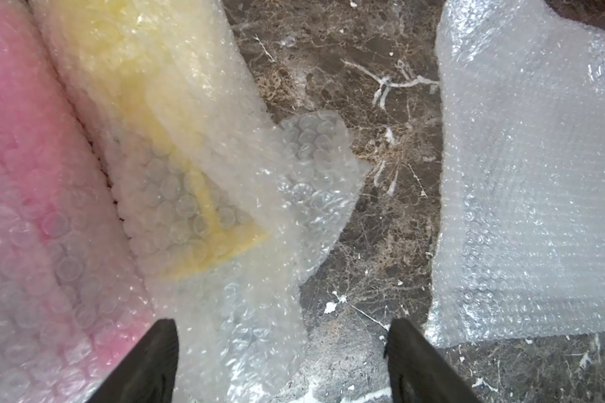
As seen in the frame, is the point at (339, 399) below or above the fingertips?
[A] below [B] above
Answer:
A
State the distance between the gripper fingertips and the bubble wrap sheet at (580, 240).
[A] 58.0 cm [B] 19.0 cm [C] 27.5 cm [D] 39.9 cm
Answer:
D
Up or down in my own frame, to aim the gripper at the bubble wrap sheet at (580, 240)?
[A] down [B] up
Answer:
A
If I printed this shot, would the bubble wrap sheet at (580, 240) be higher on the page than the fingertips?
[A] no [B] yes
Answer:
B
